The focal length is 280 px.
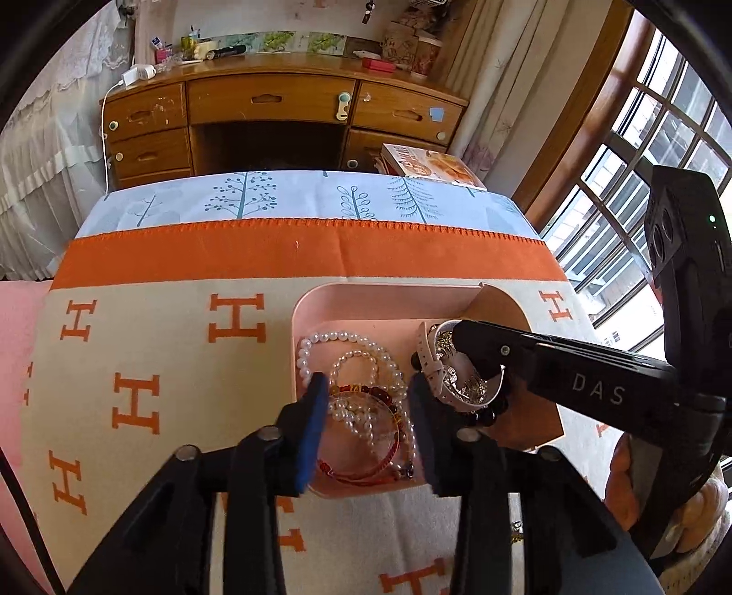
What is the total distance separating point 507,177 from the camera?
0.75 meters

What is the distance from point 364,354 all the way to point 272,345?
0.223 feet

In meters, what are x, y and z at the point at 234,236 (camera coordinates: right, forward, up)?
(-0.126, 0.246, 0.071)

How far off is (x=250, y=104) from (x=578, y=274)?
5.630ft

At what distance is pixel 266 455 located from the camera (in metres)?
0.07

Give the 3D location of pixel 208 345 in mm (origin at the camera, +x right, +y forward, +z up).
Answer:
(-116, 185, -26)

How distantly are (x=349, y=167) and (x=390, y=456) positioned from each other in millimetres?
880

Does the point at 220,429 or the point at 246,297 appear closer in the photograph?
the point at 220,429

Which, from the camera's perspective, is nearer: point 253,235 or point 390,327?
point 390,327

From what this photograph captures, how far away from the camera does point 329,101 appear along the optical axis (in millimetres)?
633

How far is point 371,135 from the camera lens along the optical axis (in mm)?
746

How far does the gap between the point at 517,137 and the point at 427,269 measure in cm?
76.2

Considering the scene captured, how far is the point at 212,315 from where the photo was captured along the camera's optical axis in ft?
0.65

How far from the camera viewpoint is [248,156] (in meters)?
0.91

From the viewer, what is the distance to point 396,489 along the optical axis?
12.7cm

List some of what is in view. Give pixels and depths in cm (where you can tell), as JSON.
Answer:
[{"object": "pearl strands", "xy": [342, 336]}, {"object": "red beaded bracelet", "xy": [362, 475]}, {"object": "cream blanket", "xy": [137, 366], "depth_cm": 16.0}]

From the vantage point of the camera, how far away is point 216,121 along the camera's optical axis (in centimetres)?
61.6

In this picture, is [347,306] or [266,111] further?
[266,111]
